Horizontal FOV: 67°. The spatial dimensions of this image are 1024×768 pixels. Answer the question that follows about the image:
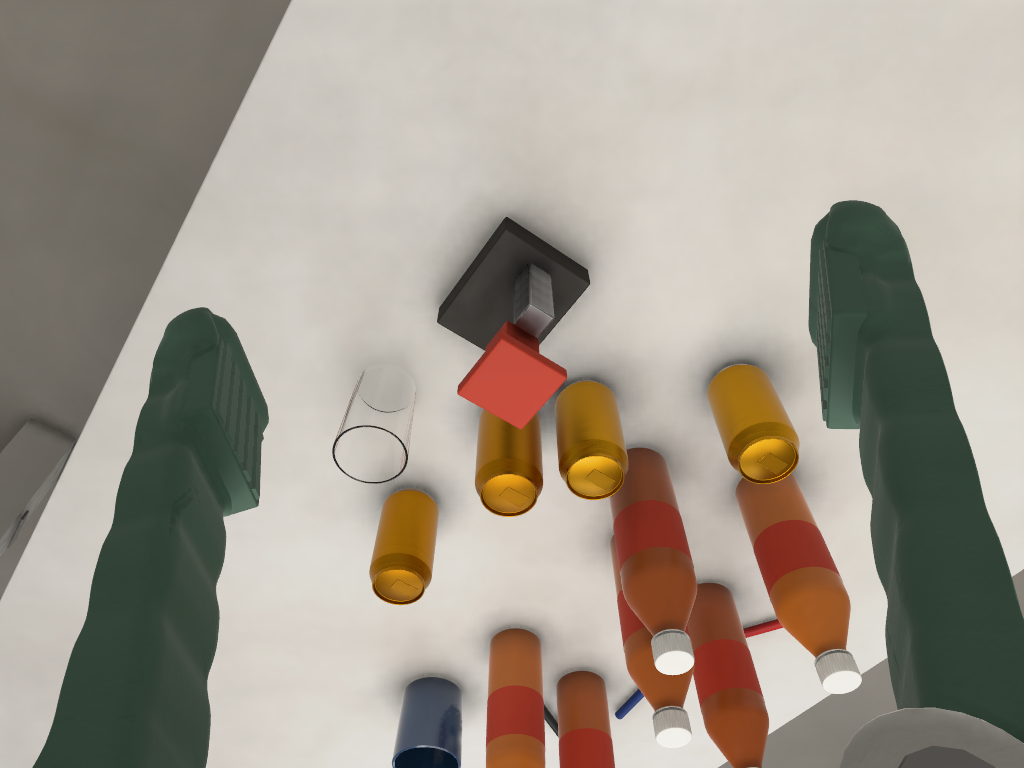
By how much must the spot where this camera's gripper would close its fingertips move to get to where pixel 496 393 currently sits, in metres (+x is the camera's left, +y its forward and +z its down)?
(0.014, 0.405, 0.022)

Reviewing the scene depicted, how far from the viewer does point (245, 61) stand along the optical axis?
1.278 meters

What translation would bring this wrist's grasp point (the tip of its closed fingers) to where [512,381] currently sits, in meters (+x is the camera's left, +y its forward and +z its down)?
(0.002, 0.399, 0.013)

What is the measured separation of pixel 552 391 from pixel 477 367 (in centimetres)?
5.9

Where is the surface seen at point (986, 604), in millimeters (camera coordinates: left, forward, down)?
(-50, 81, 23)

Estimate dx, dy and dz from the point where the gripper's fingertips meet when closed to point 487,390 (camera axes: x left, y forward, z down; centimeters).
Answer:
(2.0, 40.4, 1.9)

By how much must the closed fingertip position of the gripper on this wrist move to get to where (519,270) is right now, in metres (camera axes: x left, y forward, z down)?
(-0.004, 0.490, -0.082)

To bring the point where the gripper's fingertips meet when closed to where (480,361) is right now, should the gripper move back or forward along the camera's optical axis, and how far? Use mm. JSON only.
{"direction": "forward", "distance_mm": 394}

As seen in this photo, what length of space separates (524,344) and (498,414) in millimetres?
60

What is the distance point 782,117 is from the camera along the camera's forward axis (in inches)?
24.43

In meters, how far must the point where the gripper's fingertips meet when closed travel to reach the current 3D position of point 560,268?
0.497

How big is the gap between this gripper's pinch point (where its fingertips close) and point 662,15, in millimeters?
492

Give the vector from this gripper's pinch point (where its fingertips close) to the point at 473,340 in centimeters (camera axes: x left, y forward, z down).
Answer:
(3.7, 52.9, -2.5)

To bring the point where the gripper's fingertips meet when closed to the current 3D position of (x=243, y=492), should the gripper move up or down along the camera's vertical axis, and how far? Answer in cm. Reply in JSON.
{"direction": "down", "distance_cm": 3.6}

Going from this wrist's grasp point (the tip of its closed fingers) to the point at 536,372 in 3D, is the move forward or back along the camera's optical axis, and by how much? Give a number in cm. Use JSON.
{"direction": "forward", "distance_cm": 39.4}

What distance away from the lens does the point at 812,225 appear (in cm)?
67.2

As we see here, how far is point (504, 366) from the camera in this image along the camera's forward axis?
0.568 meters

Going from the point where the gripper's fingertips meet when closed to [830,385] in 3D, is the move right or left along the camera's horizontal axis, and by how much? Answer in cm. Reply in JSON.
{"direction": "right", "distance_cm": 5.5}

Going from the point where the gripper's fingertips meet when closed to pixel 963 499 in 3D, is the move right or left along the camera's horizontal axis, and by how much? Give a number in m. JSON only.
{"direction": "right", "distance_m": 0.053}

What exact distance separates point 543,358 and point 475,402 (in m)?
0.062
